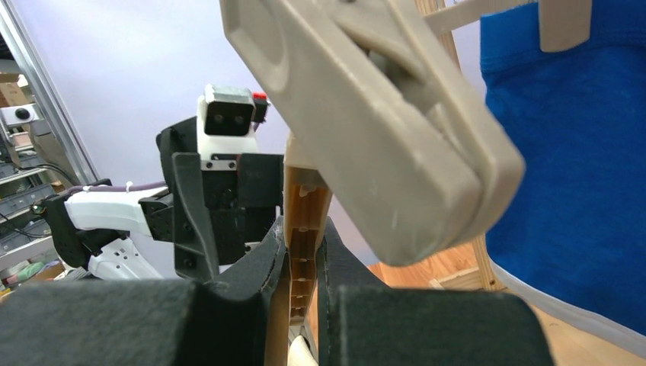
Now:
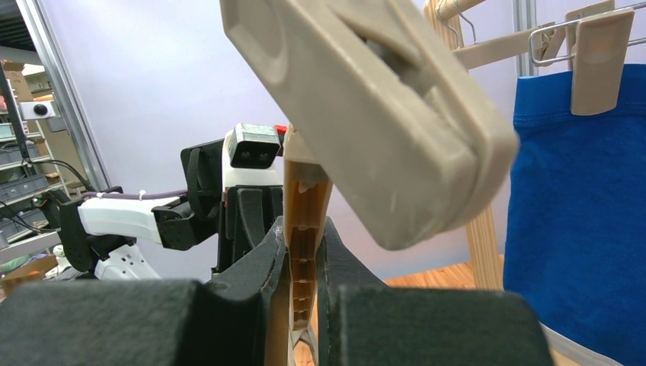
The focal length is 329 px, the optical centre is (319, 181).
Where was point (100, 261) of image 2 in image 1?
[92, 257]
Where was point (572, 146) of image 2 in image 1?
[546, 89]
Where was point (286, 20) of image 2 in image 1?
moved
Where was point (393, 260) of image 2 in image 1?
hidden
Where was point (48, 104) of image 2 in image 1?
[30, 108]
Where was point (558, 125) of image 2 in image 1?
[527, 66]
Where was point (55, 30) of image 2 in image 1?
[28, 30]
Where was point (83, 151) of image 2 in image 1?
[71, 154]
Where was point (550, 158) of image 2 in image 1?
[523, 105]
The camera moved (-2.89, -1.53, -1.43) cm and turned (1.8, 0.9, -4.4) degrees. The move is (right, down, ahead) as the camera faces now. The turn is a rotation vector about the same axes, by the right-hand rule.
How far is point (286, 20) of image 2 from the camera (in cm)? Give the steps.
Same point in image 1: it moved, so can't triangulate
Depth ≈ 6.9 cm
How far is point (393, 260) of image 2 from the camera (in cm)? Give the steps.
Same point in image 1: hidden, so can't triangulate
Depth ≈ 83.4 cm
